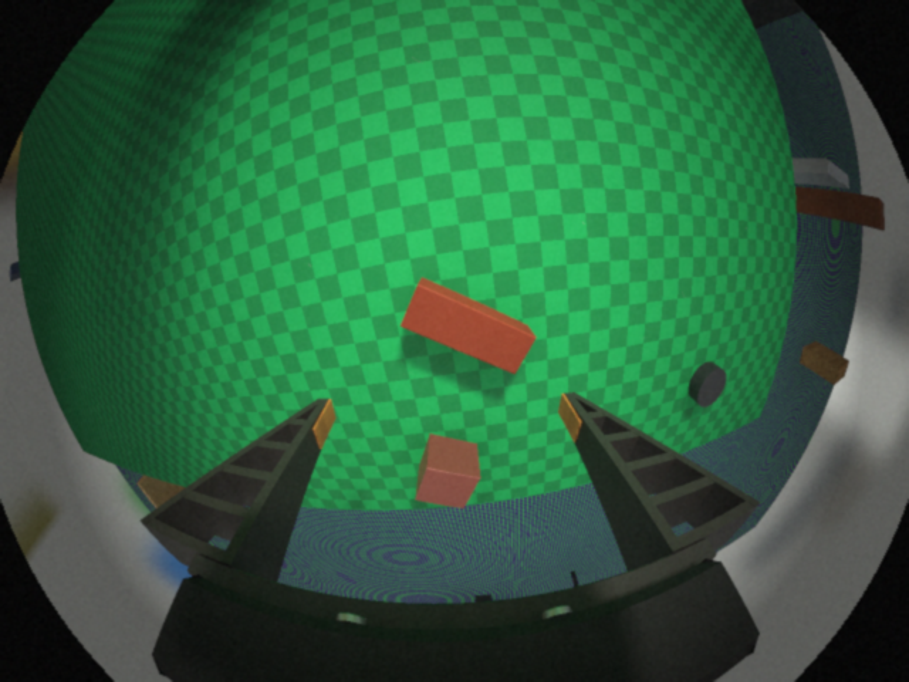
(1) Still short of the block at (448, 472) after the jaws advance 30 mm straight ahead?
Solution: yes
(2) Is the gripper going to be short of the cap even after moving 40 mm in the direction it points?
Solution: yes
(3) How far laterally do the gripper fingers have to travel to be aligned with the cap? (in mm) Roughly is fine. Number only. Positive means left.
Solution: -241
